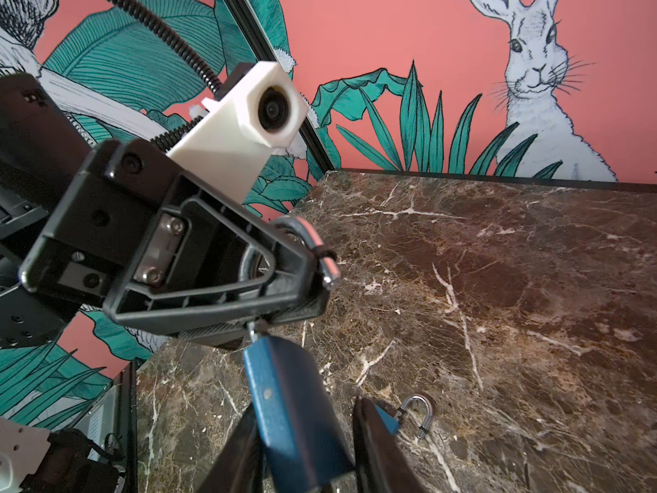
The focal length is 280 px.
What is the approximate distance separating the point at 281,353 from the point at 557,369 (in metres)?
0.30

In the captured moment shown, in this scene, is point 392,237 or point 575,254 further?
point 392,237

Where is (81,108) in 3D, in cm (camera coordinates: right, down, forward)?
(-48.4, -25.3, 51.1)

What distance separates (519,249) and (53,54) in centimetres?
81.6

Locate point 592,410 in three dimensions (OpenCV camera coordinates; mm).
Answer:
(215, 125, 239)

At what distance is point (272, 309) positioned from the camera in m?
0.09

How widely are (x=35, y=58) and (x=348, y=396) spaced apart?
2.433 feet

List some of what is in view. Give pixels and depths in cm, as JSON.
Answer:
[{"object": "held blue padlock", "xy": [287, 410], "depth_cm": 7.0}]

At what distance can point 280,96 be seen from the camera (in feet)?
0.50

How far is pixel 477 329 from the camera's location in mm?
324

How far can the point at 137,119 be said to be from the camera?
568mm

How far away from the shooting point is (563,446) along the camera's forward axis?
233mm

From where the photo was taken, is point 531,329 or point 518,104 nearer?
point 531,329

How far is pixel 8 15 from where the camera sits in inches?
17.10

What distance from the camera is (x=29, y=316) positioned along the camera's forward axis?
0.529 ft

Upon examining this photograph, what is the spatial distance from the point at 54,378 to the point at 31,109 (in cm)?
74.7

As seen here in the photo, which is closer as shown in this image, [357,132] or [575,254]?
[575,254]

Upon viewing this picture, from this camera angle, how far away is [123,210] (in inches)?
4.28
